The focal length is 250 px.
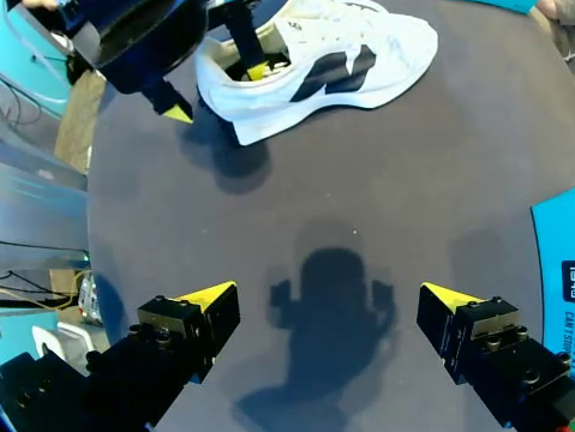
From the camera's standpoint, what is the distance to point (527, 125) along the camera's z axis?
0.730 ft

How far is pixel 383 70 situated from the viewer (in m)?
0.22

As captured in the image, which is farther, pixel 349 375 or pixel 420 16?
pixel 420 16

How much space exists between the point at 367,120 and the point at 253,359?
1.004 ft

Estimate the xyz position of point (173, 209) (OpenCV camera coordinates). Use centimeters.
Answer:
(-14.3, -0.6, 29.3)

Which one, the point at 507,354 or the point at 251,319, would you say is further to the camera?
the point at 251,319

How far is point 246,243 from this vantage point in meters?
0.27

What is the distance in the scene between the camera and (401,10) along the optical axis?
0.27 meters

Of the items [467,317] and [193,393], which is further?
[193,393]

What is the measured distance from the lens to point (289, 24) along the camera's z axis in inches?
7.17

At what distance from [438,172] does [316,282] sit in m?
0.18

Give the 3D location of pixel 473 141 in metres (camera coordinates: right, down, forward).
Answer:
(0.226, -0.090, 0.239)

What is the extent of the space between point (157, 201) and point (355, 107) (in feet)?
0.90

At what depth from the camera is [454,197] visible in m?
0.24

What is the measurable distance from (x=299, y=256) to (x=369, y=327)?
0.352 feet

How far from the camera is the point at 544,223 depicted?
0.20m

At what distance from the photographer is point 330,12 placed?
0.19 metres
